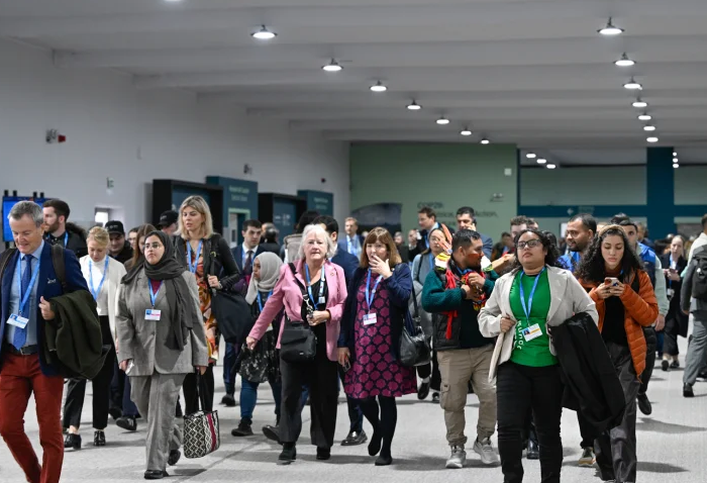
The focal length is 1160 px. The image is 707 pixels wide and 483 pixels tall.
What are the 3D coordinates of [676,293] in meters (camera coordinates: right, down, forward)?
(4.06, 0.65, 14.64)

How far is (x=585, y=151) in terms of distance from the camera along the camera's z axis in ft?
118

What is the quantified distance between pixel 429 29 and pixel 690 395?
238 inches

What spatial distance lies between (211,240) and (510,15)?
249 inches

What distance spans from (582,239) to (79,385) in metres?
3.58

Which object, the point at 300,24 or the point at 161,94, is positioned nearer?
the point at 300,24

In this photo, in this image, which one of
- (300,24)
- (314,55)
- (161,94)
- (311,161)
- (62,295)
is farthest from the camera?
(311,161)

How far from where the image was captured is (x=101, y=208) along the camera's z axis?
741 inches

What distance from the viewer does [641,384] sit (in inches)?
294

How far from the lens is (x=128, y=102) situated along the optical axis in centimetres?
1957

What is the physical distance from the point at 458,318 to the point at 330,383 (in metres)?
0.96

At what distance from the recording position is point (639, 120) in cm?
2552

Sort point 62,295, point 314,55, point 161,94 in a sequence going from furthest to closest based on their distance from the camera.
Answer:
1. point 161,94
2. point 314,55
3. point 62,295

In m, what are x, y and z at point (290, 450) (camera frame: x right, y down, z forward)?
(-0.41, 1.37, 7.61)

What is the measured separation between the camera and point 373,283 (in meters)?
7.67

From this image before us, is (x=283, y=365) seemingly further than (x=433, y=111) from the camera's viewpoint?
No

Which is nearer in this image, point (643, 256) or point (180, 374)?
point (180, 374)

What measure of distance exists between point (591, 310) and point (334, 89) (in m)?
15.5

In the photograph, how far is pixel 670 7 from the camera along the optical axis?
13110 mm

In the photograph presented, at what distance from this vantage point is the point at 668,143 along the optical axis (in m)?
31.8

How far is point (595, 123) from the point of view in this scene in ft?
85.8

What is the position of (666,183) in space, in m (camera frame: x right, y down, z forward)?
(8.98, -1.67, 33.44)

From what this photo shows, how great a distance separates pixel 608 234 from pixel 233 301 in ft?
10.7
